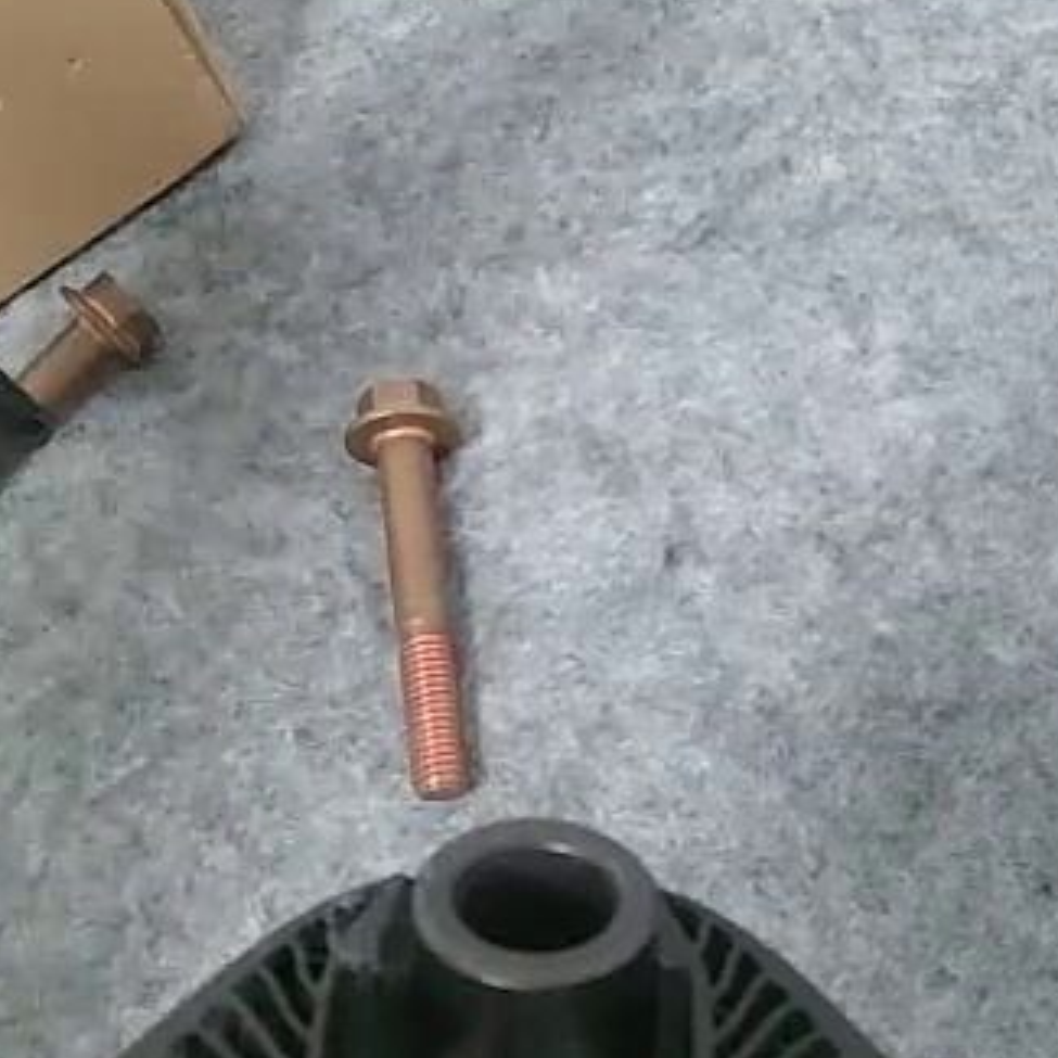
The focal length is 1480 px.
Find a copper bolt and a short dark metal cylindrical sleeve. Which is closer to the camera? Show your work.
Copper bolt: at (402, 431), depth ≈ 25.5 cm
Short dark metal cylindrical sleeve: at (532, 909), depth ≈ 13.0 cm
Depths: 13.0 < 25.5
Closer to the camera: short dark metal cylindrical sleeve
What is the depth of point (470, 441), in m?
0.265
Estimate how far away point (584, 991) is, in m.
0.112
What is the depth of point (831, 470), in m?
0.247
